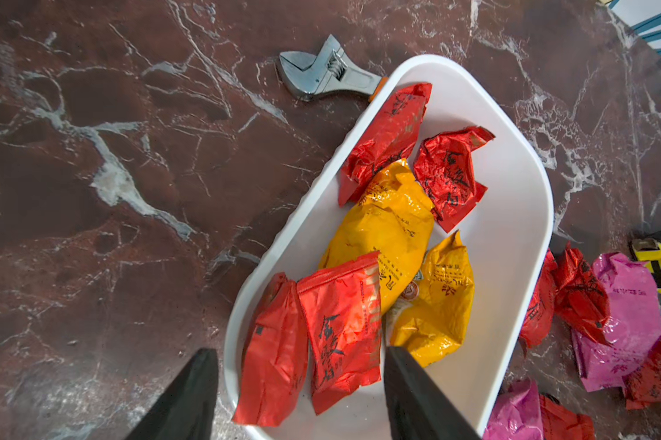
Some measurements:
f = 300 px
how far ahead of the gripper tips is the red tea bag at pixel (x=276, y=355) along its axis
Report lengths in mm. The red tea bag at pixel (x=276, y=355): 22 mm.
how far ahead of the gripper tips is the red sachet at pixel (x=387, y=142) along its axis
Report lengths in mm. The red sachet at pixel (x=387, y=142): 122 mm.
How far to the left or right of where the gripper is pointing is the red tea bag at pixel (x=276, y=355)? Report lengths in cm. 1.0 cm left, more or less.
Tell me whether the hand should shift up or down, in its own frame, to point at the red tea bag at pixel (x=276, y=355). It's down in the gripper's frame.
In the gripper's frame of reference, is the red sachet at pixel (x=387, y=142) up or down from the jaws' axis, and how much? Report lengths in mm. The gripper should go 28 mm up.
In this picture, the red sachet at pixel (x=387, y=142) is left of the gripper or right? Right, that's it.
